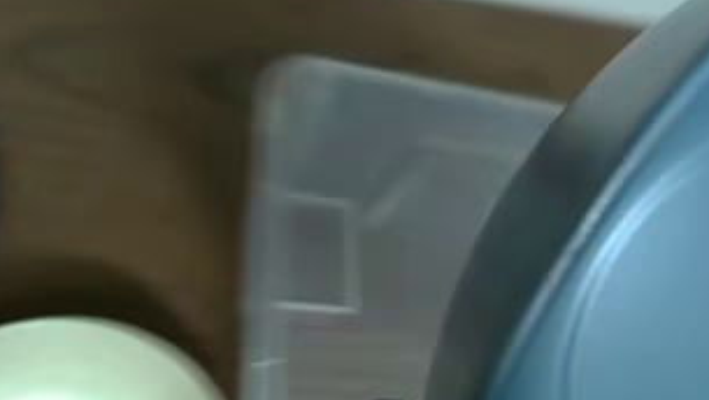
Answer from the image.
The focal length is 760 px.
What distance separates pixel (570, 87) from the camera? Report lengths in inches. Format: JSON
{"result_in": 24.2}
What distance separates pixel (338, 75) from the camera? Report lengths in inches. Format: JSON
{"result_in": 14.6}
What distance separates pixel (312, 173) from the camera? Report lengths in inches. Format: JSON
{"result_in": 18.3}
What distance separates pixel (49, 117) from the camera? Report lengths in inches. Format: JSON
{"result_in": 18.1}
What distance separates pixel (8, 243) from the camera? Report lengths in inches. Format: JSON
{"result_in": 16.7}
